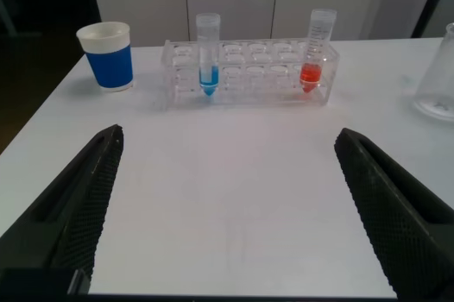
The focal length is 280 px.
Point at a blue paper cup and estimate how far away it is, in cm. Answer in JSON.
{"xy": [110, 47], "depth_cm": 40.6}
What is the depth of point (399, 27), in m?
1.195
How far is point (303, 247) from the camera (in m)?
0.243
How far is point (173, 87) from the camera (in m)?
0.409
